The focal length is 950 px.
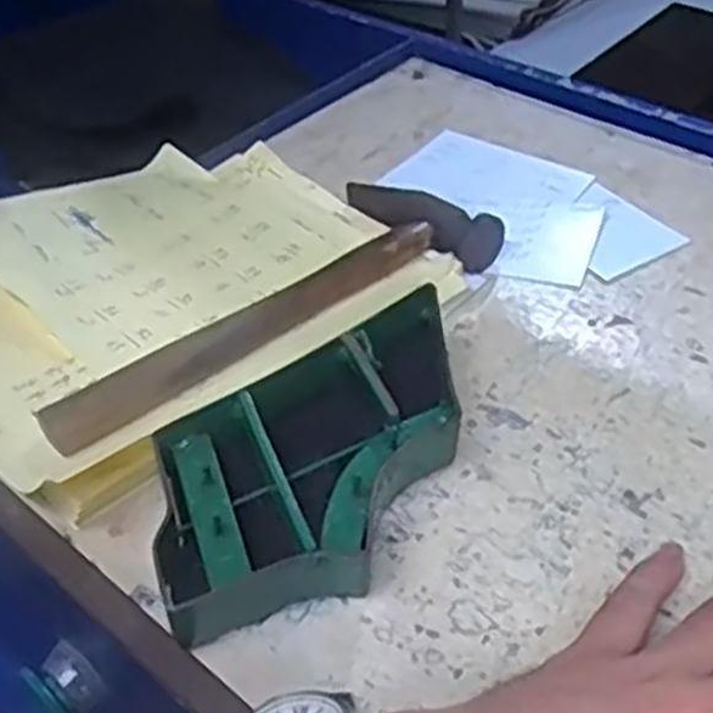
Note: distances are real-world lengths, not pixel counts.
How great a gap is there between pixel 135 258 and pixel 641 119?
327mm

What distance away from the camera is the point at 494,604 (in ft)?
1.162

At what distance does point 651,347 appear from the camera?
454 millimetres

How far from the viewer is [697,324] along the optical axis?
46.6cm

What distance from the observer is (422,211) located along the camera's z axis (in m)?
0.510

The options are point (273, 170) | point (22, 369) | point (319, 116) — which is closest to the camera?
point (22, 369)

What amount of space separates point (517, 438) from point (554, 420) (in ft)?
0.069

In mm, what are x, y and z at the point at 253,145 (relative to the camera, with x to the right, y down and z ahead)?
(-62, -128, 572)

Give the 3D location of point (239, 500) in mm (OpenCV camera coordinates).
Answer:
(-46, 56, 369)

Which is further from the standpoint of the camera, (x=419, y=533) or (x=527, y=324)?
(x=527, y=324)

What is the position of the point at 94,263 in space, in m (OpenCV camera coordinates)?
(-0.136, -0.049, 0.488)

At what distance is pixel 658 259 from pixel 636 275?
0.019 metres

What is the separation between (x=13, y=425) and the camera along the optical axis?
16.40 inches

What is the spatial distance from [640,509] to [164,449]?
190mm

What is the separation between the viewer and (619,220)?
20.74 inches

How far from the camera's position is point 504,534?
37.7cm

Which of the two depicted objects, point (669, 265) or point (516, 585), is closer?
point (516, 585)

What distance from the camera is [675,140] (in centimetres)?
59.4

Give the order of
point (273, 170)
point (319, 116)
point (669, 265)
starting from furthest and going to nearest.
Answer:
point (319, 116) > point (273, 170) > point (669, 265)

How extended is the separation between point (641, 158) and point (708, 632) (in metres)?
0.352

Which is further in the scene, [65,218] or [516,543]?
[65,218]

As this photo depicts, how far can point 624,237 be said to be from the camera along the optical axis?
51.6cm

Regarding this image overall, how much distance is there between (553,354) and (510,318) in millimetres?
33
